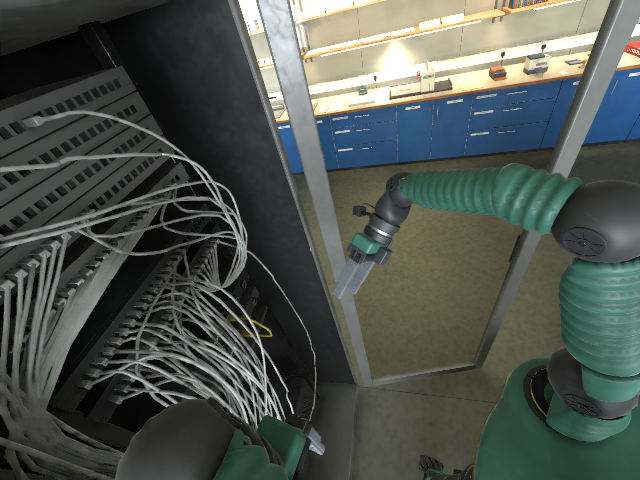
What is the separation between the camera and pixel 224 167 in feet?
2.51

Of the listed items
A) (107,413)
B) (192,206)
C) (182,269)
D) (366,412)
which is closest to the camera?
(107,413)

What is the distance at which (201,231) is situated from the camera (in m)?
0.76

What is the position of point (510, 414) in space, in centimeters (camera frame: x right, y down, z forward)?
(36.8, 33.7, 53.1)

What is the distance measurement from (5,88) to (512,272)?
1.71 m

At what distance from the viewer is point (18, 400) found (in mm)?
328

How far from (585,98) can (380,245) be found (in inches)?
24.51

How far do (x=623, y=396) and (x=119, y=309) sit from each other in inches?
31.92

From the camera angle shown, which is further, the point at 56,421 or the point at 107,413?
the point at 107,413

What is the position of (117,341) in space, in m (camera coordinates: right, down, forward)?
(-0.349, 0.175, 0.473)

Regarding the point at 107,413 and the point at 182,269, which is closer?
the point at 107,413

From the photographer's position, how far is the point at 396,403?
68.24 inches

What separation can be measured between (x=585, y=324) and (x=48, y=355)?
2.316 ft

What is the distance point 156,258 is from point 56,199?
0.691 feet

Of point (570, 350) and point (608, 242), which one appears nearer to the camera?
point (608, 242)

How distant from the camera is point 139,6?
0.45 m

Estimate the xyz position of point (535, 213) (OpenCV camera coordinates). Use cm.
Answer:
(26.4, -3.3, 33.7)

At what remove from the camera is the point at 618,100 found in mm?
2774

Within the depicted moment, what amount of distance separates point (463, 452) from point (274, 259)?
1.52m

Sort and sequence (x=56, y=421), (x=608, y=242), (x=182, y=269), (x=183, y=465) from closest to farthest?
(x=183, y=465), (x=608, y=242), (x=56, y=421), (x=182, y=269)

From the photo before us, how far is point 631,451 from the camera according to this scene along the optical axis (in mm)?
460

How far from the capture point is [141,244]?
647mm

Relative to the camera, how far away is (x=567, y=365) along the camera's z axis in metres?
0.45
